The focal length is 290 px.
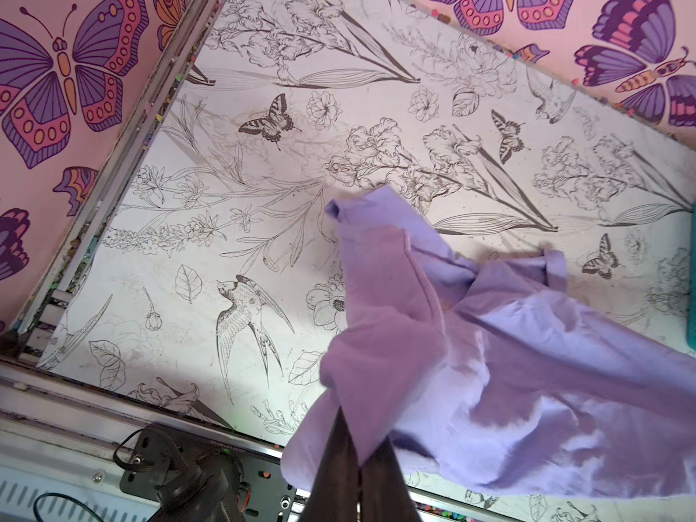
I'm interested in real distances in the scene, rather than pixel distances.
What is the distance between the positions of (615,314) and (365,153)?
50.2 cm

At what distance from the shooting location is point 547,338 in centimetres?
35.3

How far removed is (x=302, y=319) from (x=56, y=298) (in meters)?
0.31

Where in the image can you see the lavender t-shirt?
[499,362]

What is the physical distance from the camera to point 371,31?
0.50 meters

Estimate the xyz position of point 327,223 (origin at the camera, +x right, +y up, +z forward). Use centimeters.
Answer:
(-3.0, 5.3, 44.2)

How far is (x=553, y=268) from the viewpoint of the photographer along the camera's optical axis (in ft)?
1.49

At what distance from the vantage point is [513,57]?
53.9 centimetres

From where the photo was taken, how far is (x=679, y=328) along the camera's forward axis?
49.9cm

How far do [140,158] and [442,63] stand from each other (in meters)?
0.51

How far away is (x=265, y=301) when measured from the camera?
414mm

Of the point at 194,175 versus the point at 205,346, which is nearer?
the point at 205,346

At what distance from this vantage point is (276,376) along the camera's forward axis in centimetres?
40.1

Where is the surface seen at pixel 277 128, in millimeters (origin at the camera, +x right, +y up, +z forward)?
(-107, 192, 454)

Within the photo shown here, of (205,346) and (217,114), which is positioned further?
(217,114)

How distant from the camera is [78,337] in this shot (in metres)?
0.38

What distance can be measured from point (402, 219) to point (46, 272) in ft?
1.61

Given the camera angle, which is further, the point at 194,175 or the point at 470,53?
the point at 470,53
